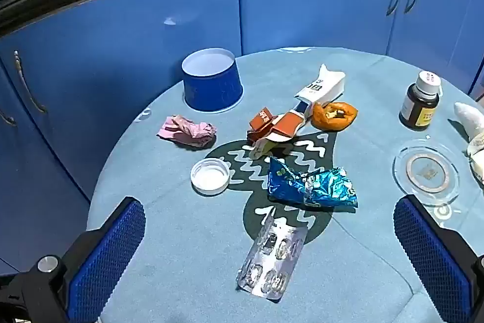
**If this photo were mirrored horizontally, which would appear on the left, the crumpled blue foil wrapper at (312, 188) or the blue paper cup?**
The crumpled blue foil wrapper.

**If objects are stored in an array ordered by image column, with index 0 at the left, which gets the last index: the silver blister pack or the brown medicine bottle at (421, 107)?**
The brown medicine bottle.

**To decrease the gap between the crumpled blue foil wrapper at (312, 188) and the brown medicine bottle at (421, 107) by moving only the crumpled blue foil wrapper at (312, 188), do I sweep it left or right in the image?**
Right.

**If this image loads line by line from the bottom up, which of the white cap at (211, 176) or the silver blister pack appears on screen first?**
The silver blister pack.

